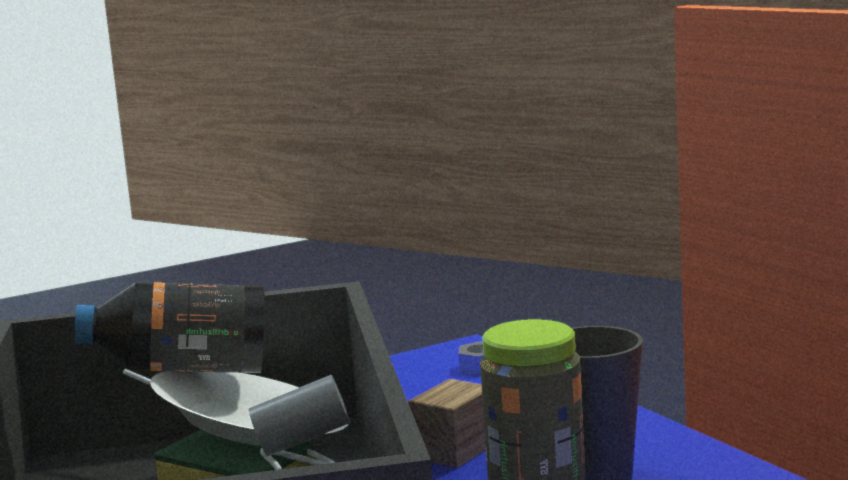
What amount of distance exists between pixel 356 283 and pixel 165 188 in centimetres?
536.2

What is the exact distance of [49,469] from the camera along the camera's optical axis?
3.605ft

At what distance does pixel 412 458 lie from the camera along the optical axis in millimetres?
767

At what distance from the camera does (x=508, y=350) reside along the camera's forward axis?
2.955 feet

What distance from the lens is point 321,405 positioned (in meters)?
0.912

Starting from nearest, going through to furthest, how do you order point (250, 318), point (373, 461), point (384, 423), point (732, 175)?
point (373, 461) → point (384, 423) → point (250, 318) → point (732, 175)

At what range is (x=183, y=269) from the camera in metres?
5.521

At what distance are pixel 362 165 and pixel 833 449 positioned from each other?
4.341 m

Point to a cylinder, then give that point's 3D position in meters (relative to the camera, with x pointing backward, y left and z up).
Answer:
(298, 415), at (-0.911, 0.085, -0.118)

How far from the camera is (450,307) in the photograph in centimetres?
471.5

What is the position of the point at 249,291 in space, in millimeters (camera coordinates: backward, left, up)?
(-1039, 134, -40)

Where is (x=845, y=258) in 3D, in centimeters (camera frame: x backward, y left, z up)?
(-128.9, -40.2, -1.8)

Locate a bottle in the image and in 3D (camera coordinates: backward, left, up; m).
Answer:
(179,327), at (-1.013, 0.183, -0.066)

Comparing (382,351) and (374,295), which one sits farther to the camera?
(374,295)

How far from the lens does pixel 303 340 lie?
44.89 inches

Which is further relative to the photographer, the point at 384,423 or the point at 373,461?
the point at 384,423

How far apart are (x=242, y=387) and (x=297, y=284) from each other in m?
4.101

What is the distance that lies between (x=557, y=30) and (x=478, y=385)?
394.3cm

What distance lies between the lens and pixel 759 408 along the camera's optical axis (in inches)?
56.55
